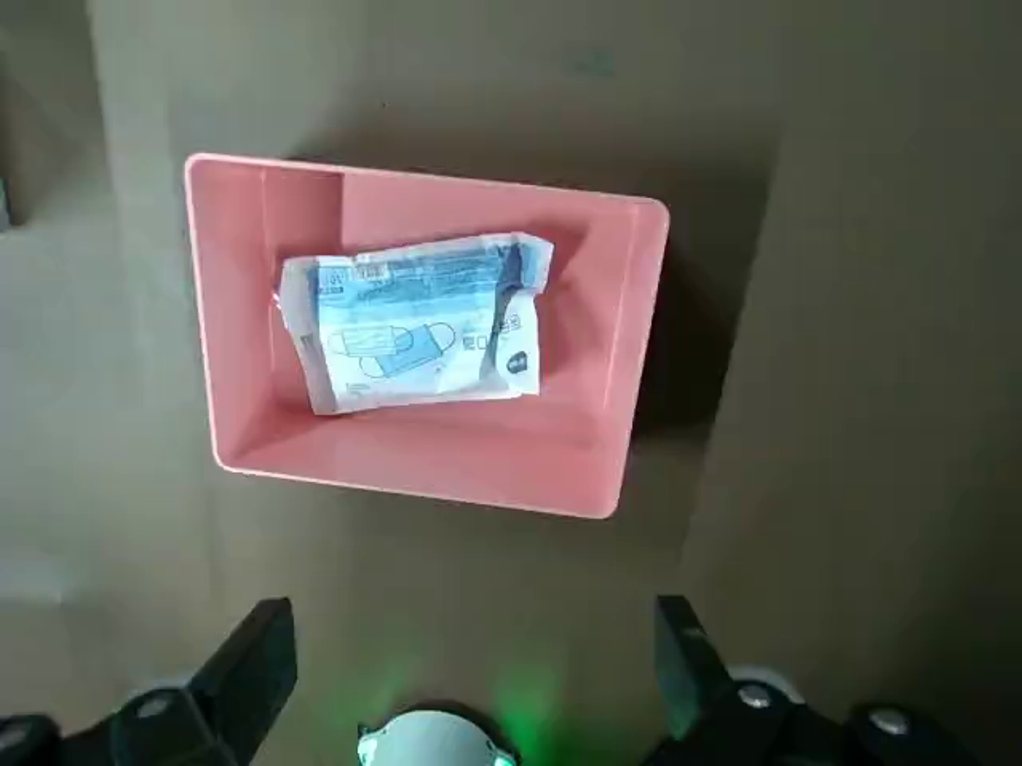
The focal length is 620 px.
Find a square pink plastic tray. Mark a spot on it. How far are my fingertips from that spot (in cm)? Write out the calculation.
Where the fingertips would meet: pixel (479, 602), depth ≈ 15.6 cm
Square pink plastic tray: pixel (430, 492), depth ≈ 48.4 cm
Ahead = object depth - fingertip depth = 48.4 - 15.6 = 32.8 cm
Right of the fingertips ≈ -5.6 cm
Down from the fingertips ≈ 2.9 cm
Straight-line distance = √(ahead² + right² + down²) = √(32.8² + (-5.6)² + 2.9²) = 33.4 cm
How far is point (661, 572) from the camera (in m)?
0.614
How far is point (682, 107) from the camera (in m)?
0.456
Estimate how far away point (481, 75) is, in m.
0.460
